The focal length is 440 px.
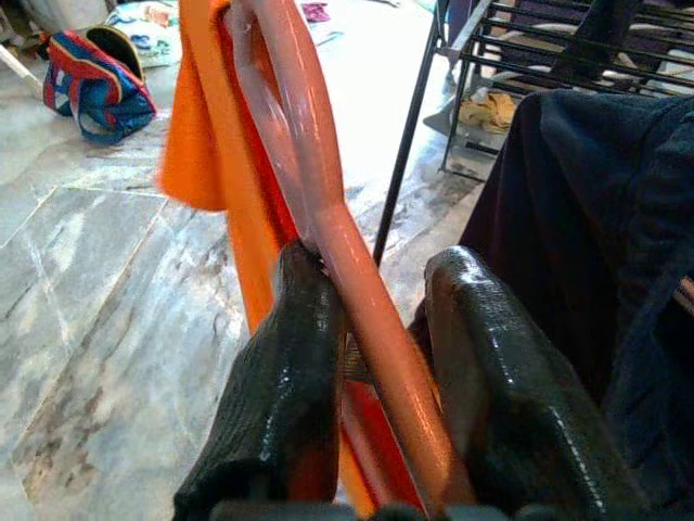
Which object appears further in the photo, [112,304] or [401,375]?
[112,304]

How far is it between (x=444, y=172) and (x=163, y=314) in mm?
828

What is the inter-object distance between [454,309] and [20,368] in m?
1.014

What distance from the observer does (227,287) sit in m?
0.975

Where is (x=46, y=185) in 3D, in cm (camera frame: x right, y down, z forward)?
(-79.3, -18.6, 115.7)

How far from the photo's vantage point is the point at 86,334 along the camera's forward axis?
0.883 m

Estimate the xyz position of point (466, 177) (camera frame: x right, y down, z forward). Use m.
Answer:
(0.342, -0.221, 1.245)

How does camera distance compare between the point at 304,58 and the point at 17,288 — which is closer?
the point at 304,58

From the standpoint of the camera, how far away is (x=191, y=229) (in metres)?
1.079

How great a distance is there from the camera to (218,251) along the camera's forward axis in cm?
104.0

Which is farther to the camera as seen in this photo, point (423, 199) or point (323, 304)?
point (423, 199)

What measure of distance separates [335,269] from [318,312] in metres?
0.012

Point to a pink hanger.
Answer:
(324,206)

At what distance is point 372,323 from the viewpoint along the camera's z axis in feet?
0.250

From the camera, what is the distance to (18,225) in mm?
1063

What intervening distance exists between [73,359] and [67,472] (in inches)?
8.34

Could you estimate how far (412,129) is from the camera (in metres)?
0.673

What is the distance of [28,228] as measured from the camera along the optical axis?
3.468 feet
